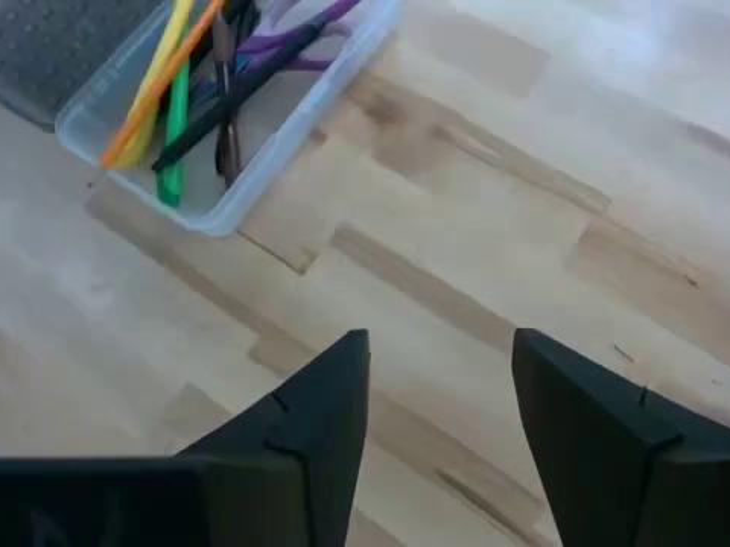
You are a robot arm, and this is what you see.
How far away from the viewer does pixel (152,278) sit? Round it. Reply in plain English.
The camera sees pixel (152,278) at a depth of 13 in.
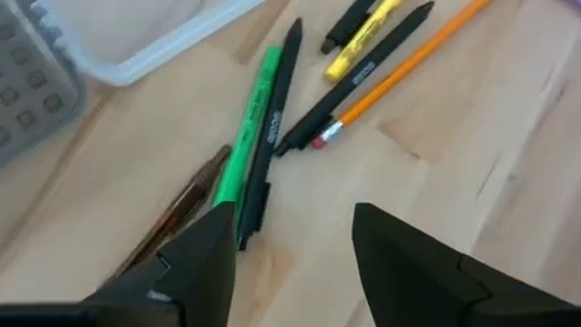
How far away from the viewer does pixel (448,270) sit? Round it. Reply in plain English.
The camera sees pixel (448,270) at a depth of 3 in.
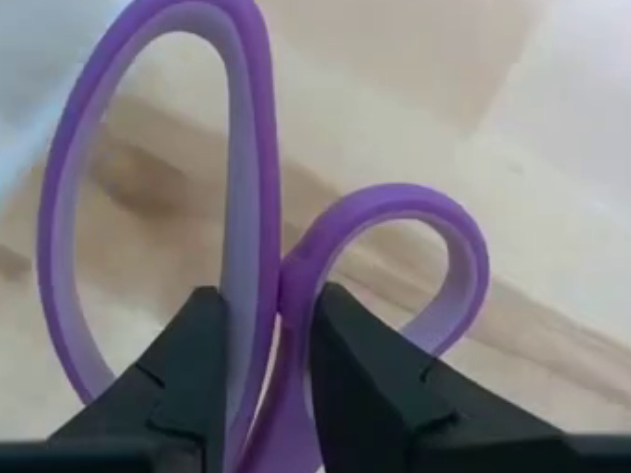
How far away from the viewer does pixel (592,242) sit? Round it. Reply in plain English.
The camera sees pixel (592,242) at a depth of 7 in.
